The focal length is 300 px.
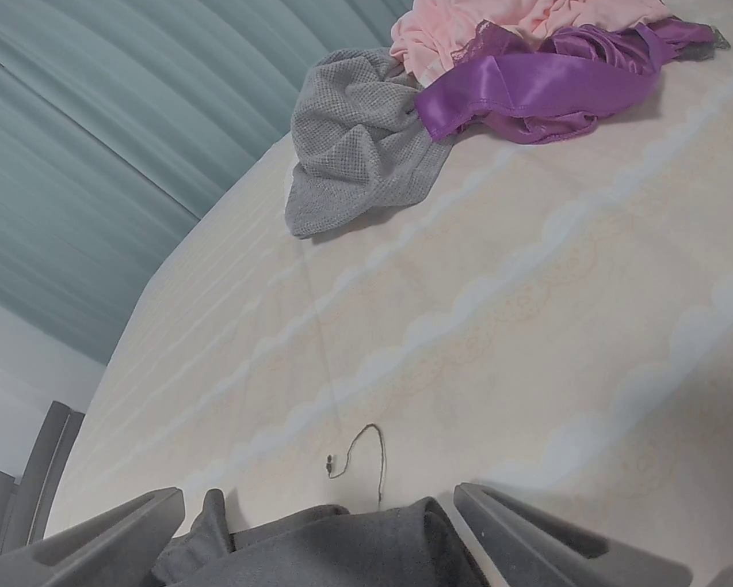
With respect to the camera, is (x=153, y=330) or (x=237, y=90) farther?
(x=237, y=90)

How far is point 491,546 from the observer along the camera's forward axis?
6.2 cm

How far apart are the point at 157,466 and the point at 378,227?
29.5 cm

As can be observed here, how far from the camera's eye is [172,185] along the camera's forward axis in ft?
4.149

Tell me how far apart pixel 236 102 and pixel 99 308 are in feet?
5.223

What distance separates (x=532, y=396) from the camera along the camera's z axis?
0.329 ft

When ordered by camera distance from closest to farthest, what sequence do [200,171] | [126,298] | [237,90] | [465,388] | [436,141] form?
1. [465,388]
2. [436,141]
3. [237,90]
4. [200,171]
5. [126,298]

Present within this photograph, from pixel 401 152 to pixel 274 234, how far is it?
0.627 ft

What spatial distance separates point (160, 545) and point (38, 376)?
8.483ft

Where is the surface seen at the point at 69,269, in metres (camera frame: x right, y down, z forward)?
(-1.804, -0.237, 1.306)

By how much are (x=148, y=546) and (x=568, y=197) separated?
223 mm

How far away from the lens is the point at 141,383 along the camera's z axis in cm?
37.7

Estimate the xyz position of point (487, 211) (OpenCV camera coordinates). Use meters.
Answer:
(0.070, -0.048, 0.172)

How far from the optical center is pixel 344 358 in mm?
165

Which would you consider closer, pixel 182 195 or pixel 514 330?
pixel 514 330

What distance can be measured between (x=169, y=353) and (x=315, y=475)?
35.0 cm

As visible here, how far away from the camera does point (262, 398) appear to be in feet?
0.600

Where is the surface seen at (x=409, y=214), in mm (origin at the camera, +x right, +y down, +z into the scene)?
(31, -56, 215)

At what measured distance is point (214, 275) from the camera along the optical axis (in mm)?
436

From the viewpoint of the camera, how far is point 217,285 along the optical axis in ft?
1.293

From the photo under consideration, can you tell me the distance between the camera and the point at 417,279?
171 mm

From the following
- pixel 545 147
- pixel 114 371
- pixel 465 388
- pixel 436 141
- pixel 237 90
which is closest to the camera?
pixel 465 388

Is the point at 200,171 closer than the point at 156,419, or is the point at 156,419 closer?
the point at 156,419
